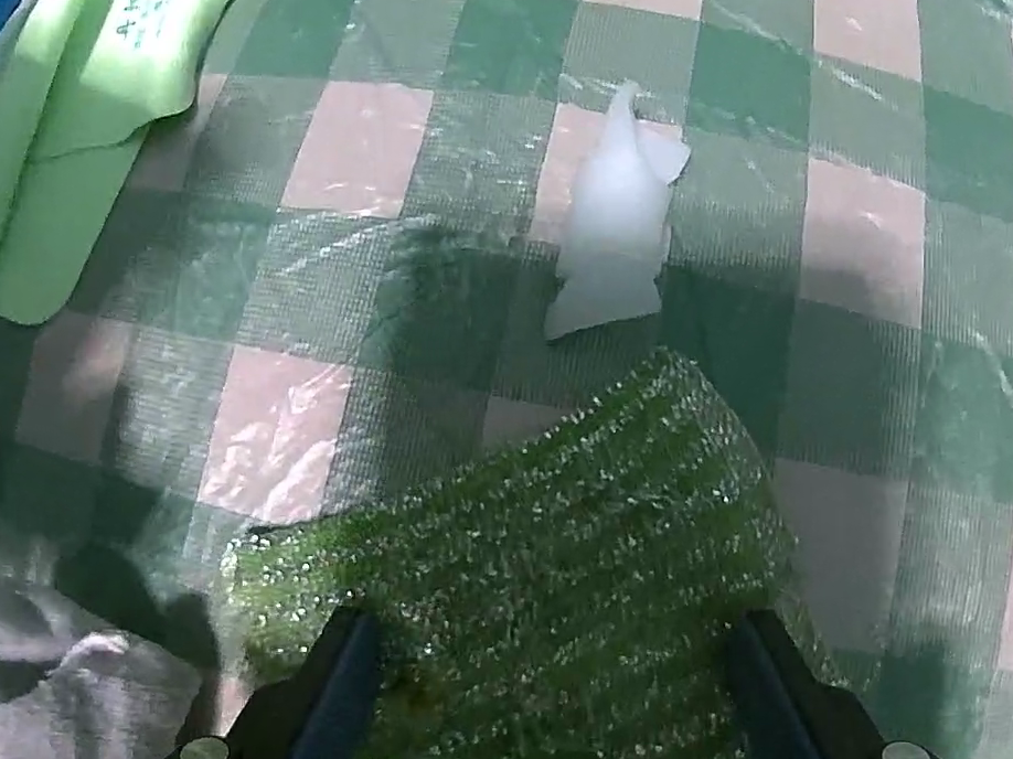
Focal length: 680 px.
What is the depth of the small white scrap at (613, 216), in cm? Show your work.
True span ~ 2.2 cm
Opposite edges: (566, 207), (670, 227)
Apparent span = sqrt((670 - 566)**2 + (227 - 207)**2) = 106 px
Distance from the camera = focal length * true span / apparent span = 680 * 2.2 / 106 = 14.1 cm
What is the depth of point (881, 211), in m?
0.134
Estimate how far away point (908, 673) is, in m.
0.121
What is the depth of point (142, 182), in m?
0.140
